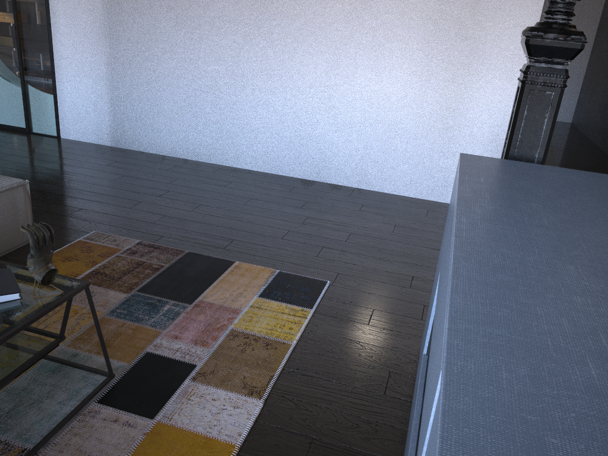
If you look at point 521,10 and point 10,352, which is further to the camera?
point 521,10

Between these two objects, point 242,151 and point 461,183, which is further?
point 242,151

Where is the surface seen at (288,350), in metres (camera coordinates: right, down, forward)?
(-0.06, 0.48, 2.12)

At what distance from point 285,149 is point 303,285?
78.5 inches

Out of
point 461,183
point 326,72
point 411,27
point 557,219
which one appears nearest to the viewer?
point 557,219

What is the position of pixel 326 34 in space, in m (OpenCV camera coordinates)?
(0.17, -1.49, 3.98)

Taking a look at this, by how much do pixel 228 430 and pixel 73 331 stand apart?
83 cm

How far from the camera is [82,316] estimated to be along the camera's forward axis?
221 centimetres

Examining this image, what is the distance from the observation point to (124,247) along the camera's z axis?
9.38 feet

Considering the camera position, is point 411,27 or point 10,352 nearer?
point 10,352

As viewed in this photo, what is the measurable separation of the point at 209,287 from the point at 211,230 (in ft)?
2.43

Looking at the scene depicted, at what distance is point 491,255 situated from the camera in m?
1.05

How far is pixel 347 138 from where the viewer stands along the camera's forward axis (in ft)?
13.8

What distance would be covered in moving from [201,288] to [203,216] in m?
0.99

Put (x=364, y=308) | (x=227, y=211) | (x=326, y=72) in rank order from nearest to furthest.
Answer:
(x=364, y=308), (x=227, y=211), (x=326, y=72)

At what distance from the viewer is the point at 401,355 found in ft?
7.10

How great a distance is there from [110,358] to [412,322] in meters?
1.30

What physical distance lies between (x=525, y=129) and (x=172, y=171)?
298cm

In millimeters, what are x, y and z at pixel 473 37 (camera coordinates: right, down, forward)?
(1193, -1363, 3706)

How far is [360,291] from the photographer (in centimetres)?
265

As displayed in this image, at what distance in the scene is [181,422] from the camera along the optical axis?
5.57 feet

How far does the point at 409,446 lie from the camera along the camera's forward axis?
1.34 m

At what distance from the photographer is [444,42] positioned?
3766 millimetres
